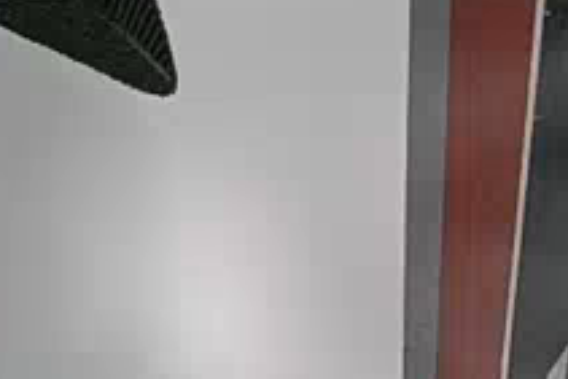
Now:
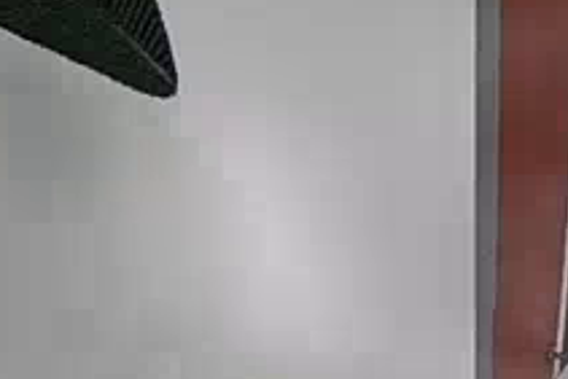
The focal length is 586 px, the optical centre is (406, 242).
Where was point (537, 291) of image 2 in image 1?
[478, 359]
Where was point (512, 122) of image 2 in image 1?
[457, 196]
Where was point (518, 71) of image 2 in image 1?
[463, 148]
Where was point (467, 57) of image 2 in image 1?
[397, 196]
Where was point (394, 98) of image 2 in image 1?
[326, 240]
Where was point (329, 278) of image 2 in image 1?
out of view
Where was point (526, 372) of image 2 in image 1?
out of view
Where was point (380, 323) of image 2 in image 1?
out of view
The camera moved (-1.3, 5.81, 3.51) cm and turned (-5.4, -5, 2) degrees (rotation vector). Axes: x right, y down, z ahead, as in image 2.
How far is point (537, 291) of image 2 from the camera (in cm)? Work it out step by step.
Same point in image 1: (478, 359)
Lens distortion: small
Without the rotation = (478, 359) rotated by (5.4, 5, -2) degrees = (532, 300)
Disparity in y = 300 − 291 = 9 px, too small to triangulate
Depth by eye ≈ 317.8 cm
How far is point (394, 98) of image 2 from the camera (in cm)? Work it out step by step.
Same point in image 1: (326, 240)
Lens distortion: small
Without the rotation = (326, 240) rotated by (5.4, 5, -2) degrees = (376, 187)
Disparity in y = 187 − 98 = 89 px
Pixels from centre = 187 − 242 = -55 px
Depth = (focal length × move down − pixels from centre × move ahead) ÷ disparity = (586 × 5.81 − (-55) × 3.51) ÷ 89 = (3404.66 − (-193.05)) ÷ 89 = 3597.71 ÷ 89 = 40.4 cm
